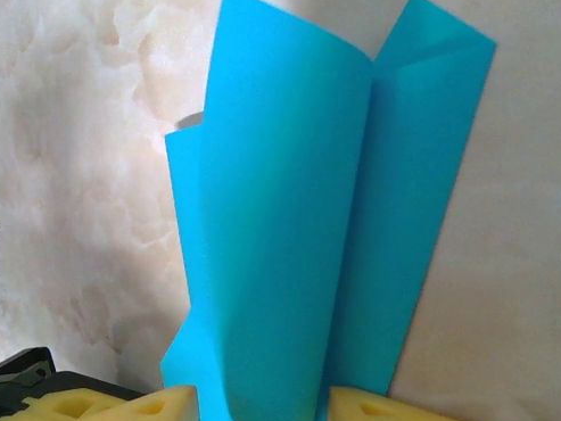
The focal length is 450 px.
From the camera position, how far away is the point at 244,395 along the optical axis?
8.6cm

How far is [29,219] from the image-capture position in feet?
0.716

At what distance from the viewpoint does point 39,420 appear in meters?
0.123

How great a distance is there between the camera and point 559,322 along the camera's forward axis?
0.206ft

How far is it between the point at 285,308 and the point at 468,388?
0.109 feet

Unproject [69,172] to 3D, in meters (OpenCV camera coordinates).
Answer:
(-0.083, -0.015, 0.174)

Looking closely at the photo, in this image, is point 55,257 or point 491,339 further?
point 55,257

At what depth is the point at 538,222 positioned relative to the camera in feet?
0.208

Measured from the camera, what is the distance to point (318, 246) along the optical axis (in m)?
0.077

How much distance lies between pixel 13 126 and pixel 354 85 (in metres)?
0.202

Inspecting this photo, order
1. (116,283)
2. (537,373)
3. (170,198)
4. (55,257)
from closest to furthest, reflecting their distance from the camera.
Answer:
(537,373) < (170,198) < (116,283) < (55,257)

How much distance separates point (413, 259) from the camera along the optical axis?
7.6 cm

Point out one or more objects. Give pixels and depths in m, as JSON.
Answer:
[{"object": "paper", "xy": [299, 246], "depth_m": 0.077}]

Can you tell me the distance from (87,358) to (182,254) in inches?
4.17

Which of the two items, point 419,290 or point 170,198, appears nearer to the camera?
point 419,290

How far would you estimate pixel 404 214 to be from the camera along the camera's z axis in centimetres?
7.5

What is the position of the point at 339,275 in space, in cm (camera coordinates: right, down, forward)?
(1.1, 1.2, 8.2)
